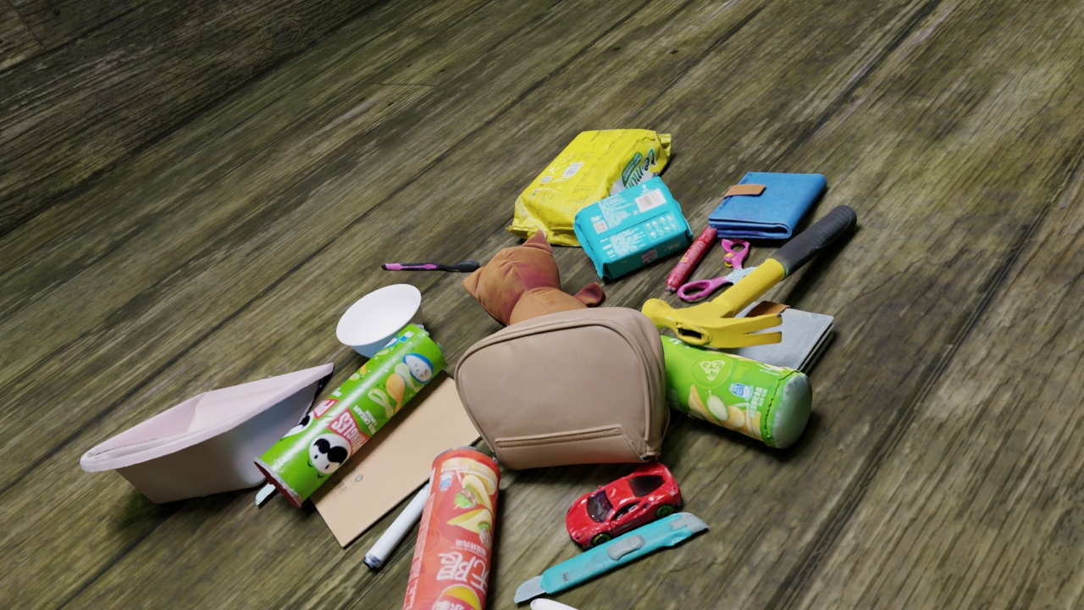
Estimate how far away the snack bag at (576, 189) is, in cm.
113.2
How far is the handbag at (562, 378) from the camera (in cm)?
74.2
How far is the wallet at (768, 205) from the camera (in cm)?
95.6
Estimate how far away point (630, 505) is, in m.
0.674
